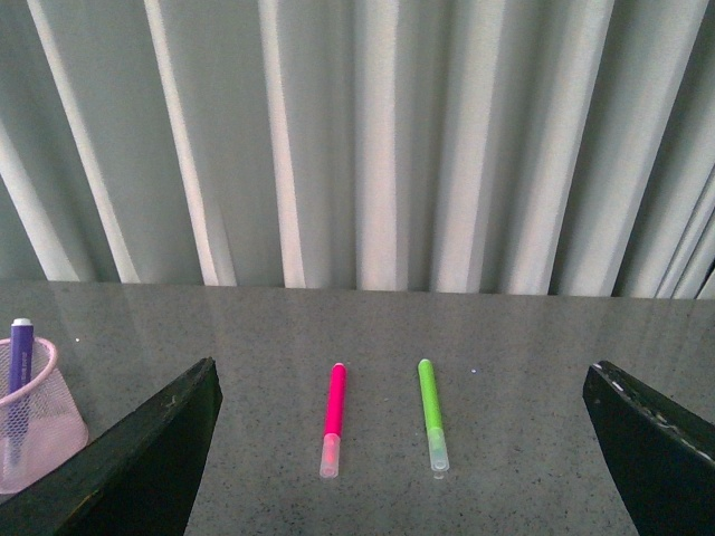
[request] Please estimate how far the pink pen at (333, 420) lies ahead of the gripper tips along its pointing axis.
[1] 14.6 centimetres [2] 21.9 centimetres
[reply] 2
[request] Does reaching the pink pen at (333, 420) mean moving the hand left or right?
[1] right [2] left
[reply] 2
